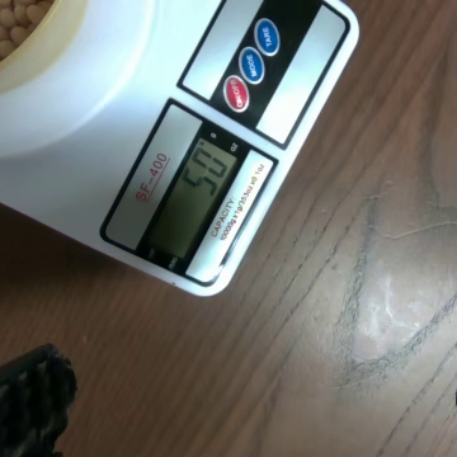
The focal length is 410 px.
### Along the hand's up/down axis, how far is the white scale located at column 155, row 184 from the gripper's pointing line?
You need 1.0 cm up.

### The white scale: still ahead of the fingertips after they advance 4 cm in the direction they face?
yes

### Should the jaws be shifted right to match up with the white scale?
no

